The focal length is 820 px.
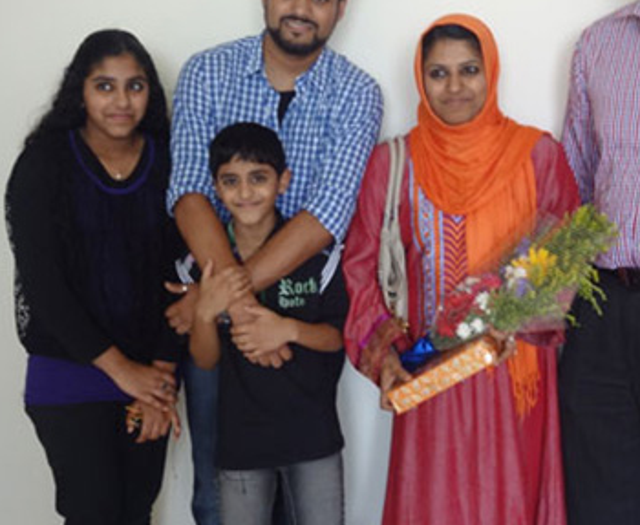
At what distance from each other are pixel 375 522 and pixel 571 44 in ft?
4.84

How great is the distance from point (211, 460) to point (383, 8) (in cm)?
129

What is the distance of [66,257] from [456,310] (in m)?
0.91

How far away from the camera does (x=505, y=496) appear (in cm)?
195

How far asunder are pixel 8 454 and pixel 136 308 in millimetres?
1162

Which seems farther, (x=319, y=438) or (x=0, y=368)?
(x=0, y=368)

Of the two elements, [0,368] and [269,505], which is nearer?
[269,505]

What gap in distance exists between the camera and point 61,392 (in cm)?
202

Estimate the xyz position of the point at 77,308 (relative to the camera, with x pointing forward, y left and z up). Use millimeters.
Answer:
(1936, 553, -103)

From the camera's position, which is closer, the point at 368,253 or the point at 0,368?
the point at 368,253

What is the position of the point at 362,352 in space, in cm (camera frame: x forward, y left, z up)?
(191, -10, -21)

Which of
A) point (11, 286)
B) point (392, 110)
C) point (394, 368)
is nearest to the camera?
point (394, 368)

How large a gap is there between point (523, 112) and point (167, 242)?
100 cm

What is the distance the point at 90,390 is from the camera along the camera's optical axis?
2028mm

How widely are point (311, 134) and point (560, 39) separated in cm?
72

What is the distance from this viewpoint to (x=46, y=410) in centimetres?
202

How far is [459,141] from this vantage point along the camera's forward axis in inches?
74.2

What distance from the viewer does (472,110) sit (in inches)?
73.2

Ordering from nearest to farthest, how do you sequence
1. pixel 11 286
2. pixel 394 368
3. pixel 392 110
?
pixel 394 368 < pixel 392 110 < pixel 11 286

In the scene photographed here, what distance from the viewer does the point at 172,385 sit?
2070 mm

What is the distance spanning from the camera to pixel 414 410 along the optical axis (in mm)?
1984

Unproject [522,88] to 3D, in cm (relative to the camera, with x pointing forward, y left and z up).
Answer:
(216, -55, 47)

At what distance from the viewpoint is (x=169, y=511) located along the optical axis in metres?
2.69
